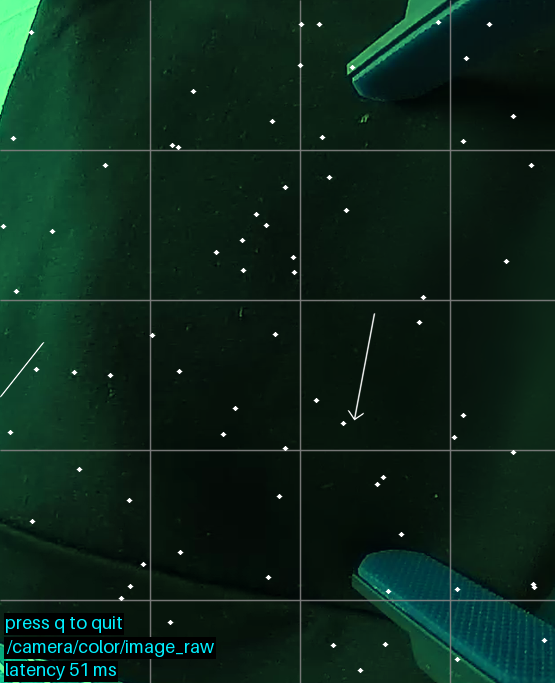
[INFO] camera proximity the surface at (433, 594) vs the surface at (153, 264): The surface at (433, 594)
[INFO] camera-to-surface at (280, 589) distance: 116 millimetres
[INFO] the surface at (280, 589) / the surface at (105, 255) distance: 90 millimetres
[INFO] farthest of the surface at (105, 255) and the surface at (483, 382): The surface at (105, 255)
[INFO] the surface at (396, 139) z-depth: 111 millimetres
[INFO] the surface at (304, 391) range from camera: 114 millimetres
